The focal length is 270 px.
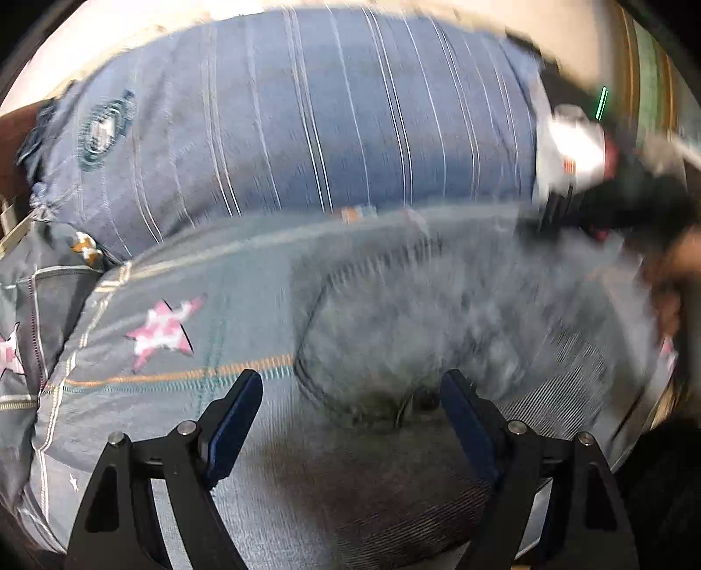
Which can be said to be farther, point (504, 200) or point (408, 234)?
point (504, 200)

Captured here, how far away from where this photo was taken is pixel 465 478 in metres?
0.124

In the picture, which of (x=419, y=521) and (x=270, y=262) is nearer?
(x=419, y=521)

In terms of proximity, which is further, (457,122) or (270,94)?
(457,122)

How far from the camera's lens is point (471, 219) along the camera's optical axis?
369 millimetres

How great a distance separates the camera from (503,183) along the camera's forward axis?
0.498 metres

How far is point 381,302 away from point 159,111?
1.558 ft

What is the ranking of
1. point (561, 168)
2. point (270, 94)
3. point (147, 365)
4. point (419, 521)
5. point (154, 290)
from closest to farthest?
point (419, 521) < point (147, 365) < point (154, 290) < point (270, 94) < point (561, 168)

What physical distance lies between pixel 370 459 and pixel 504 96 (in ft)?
2.291

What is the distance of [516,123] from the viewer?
431 millimetres

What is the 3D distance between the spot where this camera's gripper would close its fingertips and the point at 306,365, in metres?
0.061

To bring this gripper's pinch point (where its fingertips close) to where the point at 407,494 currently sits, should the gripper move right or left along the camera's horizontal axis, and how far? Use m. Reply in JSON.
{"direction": "right", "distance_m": 0.034}

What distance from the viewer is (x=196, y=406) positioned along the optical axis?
0.161 metres

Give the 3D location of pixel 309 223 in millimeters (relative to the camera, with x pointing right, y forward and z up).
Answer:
(-59, 388, 113)

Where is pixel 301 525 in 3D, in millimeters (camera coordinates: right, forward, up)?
(-27, 109, -125)

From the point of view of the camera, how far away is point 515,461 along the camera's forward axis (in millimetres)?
55

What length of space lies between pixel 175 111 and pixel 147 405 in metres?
0.437

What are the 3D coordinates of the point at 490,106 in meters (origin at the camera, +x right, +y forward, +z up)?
(0.305, 0.409, 0.416)

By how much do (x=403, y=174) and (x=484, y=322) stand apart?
1.127 ft

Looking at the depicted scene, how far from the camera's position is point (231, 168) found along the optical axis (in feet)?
1.200

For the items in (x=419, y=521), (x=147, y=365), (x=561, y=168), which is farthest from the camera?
(x=561, y=168)

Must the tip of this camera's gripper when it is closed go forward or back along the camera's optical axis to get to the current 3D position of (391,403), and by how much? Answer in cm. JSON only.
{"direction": "forward", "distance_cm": 3.5}

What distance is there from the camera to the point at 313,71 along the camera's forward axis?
0.331 m

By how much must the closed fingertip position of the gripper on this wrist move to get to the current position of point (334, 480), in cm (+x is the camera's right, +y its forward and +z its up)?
(-0.8, 0.0, -6.9)

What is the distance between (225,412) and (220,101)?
461 millimetres

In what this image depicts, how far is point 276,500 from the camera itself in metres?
0.120

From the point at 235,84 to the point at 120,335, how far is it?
1.340 feet
